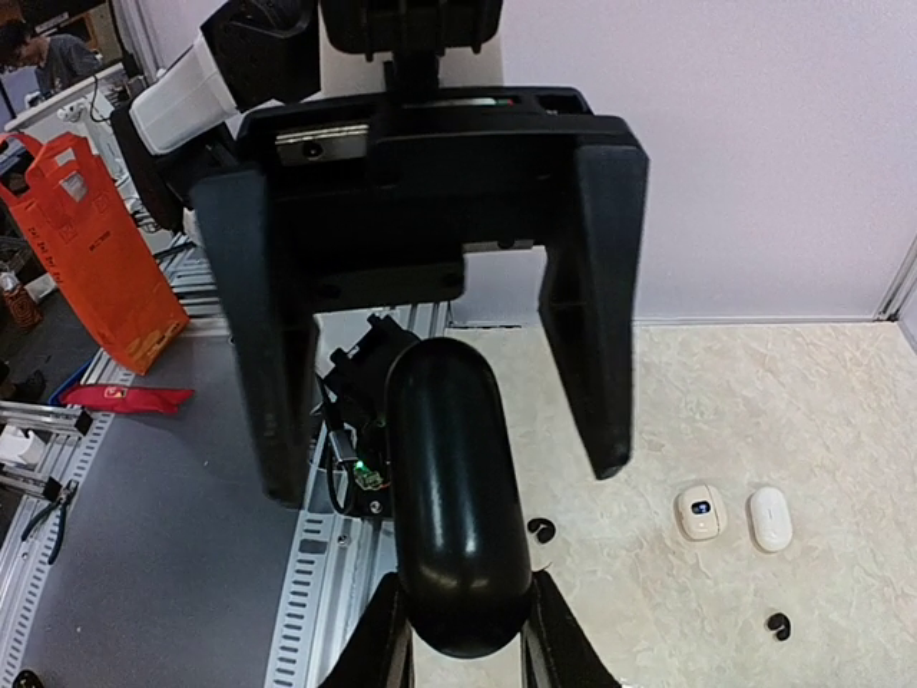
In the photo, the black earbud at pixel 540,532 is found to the right of the gripper.
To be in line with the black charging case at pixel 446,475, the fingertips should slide 0.4 centimeters left.
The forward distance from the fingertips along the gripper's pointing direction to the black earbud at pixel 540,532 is 24.8 centimeters.
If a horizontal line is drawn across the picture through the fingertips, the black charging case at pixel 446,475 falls above it.
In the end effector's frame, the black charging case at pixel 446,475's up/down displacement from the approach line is 3.2 centimeters up.
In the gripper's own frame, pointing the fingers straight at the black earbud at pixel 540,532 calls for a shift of 7.4 centimeters right and 24.9 centimeters down.
